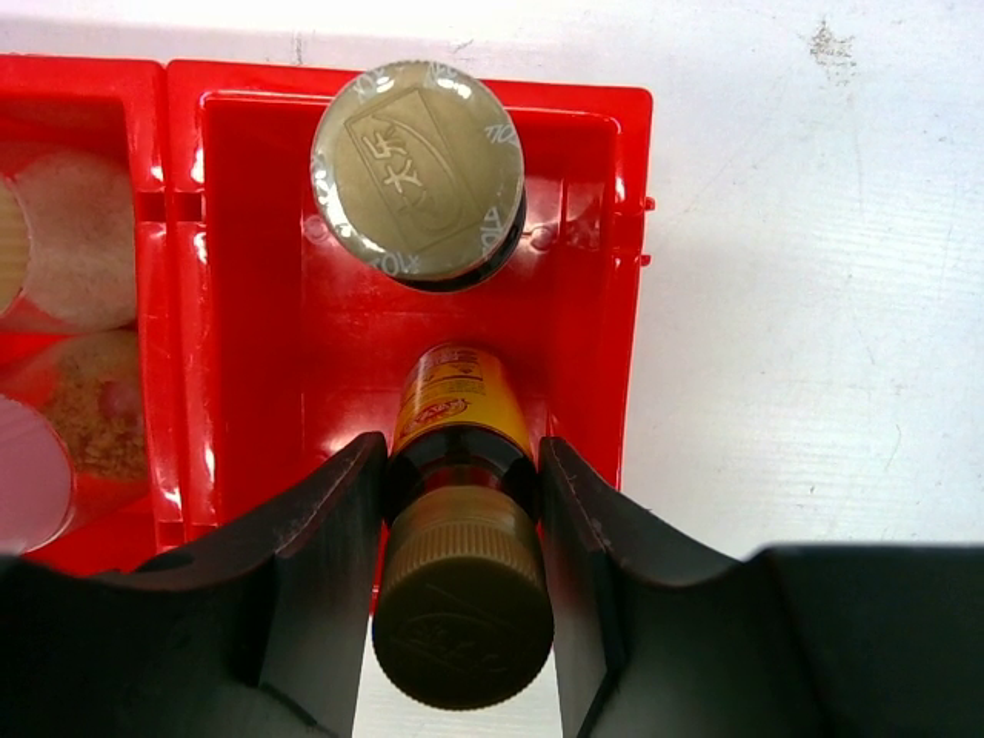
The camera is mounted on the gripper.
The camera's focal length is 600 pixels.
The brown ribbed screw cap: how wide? About 2.6 cm
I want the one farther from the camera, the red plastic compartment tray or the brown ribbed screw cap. The red plastic compartment tray
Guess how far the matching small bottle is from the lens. About 7.6 cm
